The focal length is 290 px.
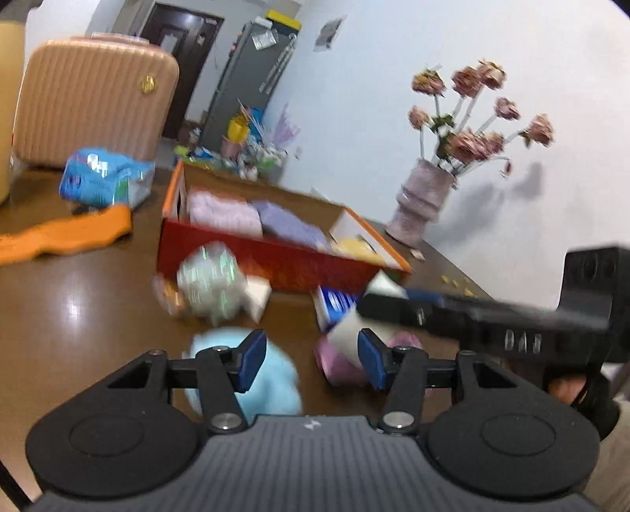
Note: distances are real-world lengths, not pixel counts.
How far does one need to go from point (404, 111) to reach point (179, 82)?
3924 mm

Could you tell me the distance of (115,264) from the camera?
26.4 centimetres

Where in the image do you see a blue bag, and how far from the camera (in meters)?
(106, 181), 0.320 meters

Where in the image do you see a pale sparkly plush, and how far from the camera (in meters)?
(209, 284), 0.241 meters

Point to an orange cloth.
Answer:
[67,236]

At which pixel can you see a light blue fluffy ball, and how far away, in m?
[272, 378], 0.195 m

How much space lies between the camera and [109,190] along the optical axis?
32.3 cm

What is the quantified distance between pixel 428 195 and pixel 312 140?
1309mm

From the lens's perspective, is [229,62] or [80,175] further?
[229,62]

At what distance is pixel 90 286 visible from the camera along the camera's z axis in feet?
0.726

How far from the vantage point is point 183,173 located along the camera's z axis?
1.401 ft

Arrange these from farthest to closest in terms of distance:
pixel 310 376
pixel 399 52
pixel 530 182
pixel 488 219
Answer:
pixel 399 52 > pixel 488 219 > pixel 530 182 > pixel 310 376

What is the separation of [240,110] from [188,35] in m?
2.176

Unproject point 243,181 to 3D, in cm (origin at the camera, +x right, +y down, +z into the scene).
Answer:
(-12.0, -13.9, 47.9)

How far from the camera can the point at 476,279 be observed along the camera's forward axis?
0.821 metres

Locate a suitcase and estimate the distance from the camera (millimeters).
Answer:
(95, 99), 323 millimeters

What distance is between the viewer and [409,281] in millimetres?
574

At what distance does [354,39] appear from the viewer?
5.116 ft

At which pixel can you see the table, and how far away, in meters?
(79, 315), 0.189 meters

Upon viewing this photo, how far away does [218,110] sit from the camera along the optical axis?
259.8 cm

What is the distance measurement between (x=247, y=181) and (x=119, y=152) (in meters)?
0.240

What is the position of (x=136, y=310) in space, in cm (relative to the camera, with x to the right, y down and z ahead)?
(-16.1, 4.2, 22.9)

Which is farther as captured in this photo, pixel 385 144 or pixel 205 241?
pixel 385 144
